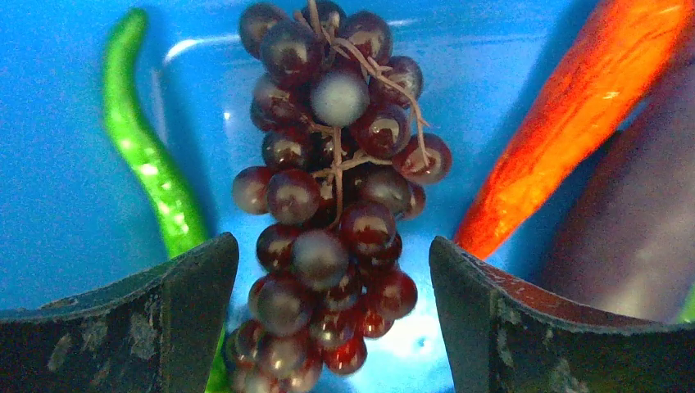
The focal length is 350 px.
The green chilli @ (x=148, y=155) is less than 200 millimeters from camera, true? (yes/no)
yes

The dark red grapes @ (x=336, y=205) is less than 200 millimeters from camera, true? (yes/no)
yes

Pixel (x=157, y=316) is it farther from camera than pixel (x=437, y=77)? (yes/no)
no

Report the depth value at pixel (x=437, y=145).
Its depth is about 127 millimeters.

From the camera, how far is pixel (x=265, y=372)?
About 140 millimeters.

